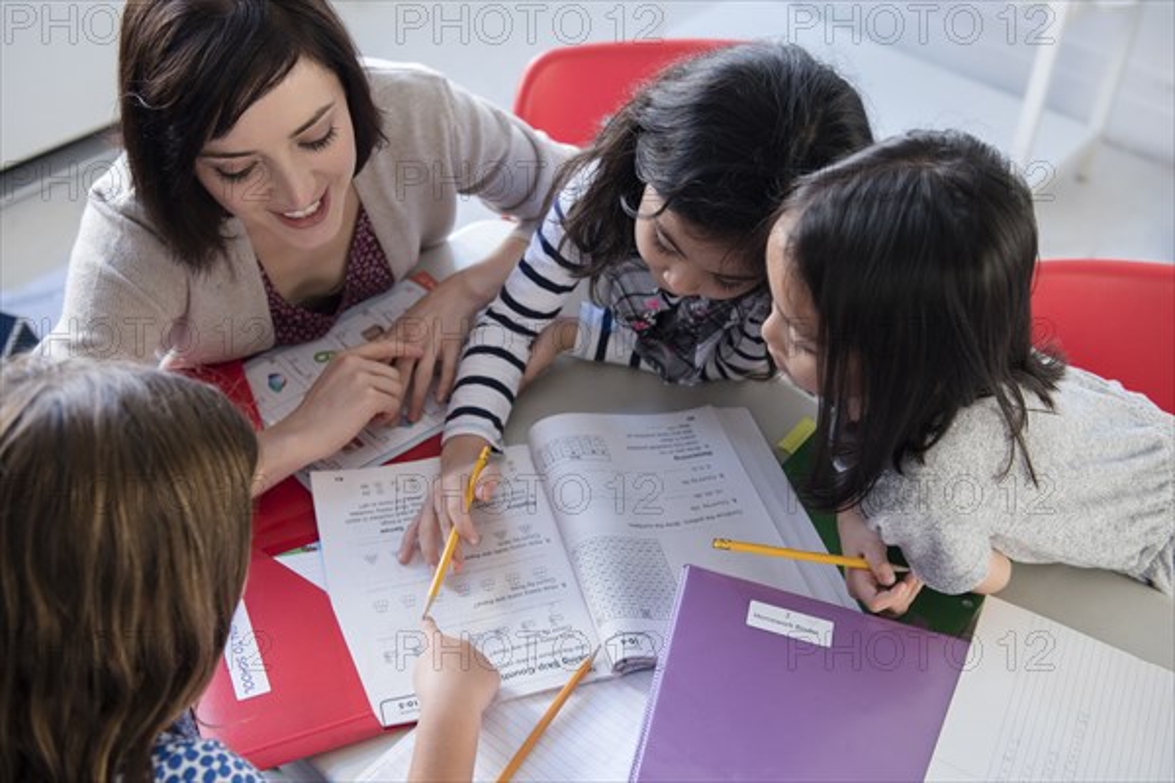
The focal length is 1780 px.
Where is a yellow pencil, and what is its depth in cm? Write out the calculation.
Pixel: (796, 554)
Edges: (713, 543), (907, 570)
Size in pixels = √((907 − 713)² + (570 − 543)²) = 196 px
Real size ≈ 16.0 cm
Depth = focal length × real size ÷ size in pixels = 1780 × 16.0 ÷ 196 = 145.3 cm
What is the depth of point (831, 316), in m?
1.334
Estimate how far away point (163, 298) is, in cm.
159.4
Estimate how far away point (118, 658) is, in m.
1.127
